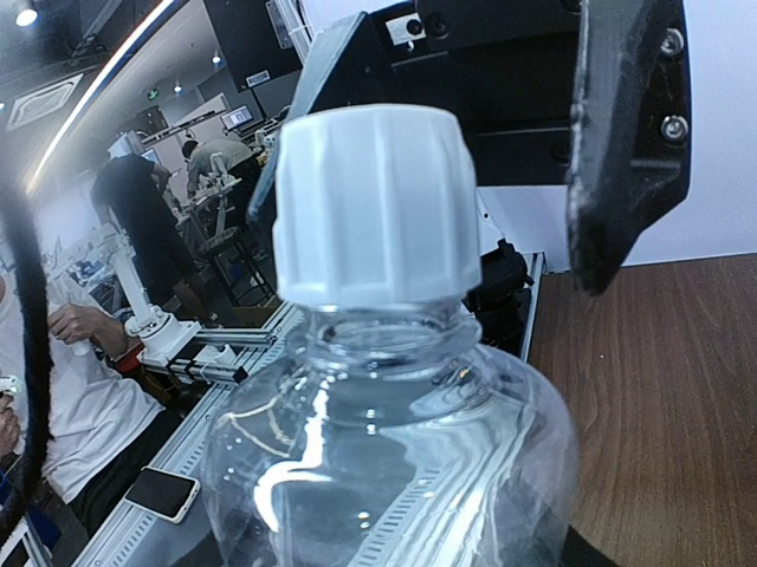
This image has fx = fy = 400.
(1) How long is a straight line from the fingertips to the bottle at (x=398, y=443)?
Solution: About 4 centimeters
